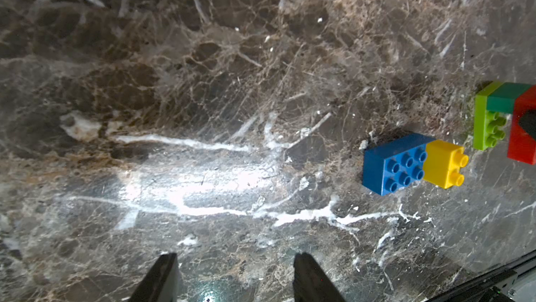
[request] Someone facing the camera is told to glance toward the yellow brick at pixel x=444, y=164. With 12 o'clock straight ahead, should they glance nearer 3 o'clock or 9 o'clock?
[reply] 9 o'clock.
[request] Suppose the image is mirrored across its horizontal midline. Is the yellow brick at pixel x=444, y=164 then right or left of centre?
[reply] Right.
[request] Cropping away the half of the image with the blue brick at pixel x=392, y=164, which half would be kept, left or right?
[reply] Left.
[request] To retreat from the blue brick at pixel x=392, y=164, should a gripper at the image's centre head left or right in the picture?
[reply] Left.
